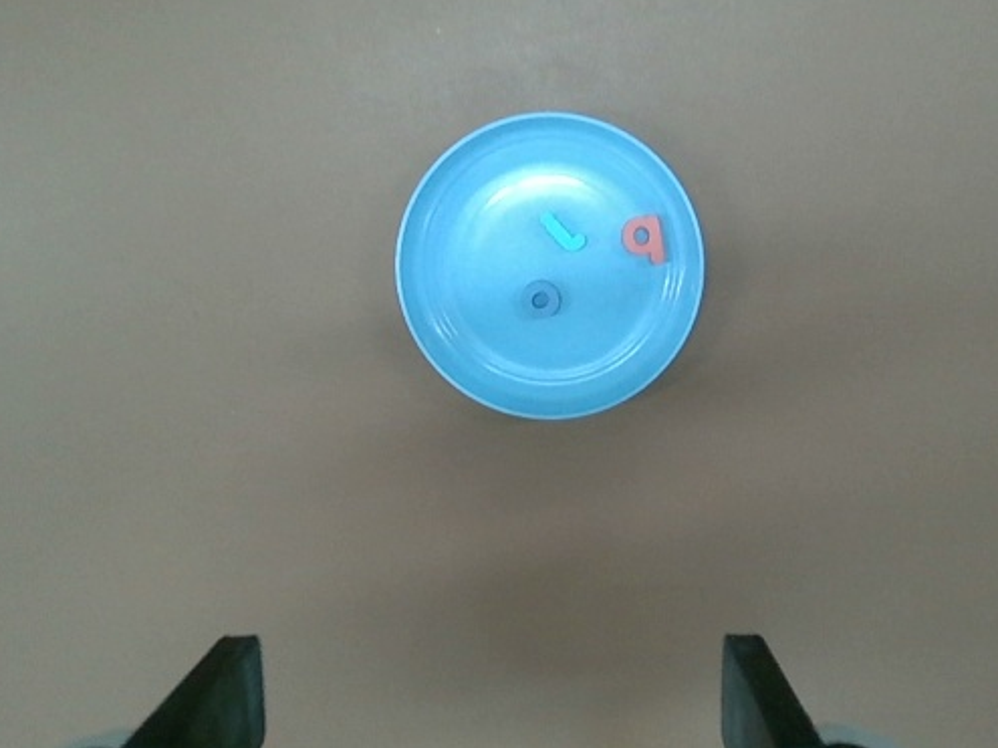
Query: to point at the blue plate seen at (549, 257) how must the gripper move in left right and up down
(a) right 13 mm, then down 97 mm
(b) right 13 mm, then up 97 mm
Result: b
Query: Would the gripper still be short of the blue plate seen at (549, 257) after advancing 500 mm in the direction it points?
(a) No
(b) Yes
Result: a
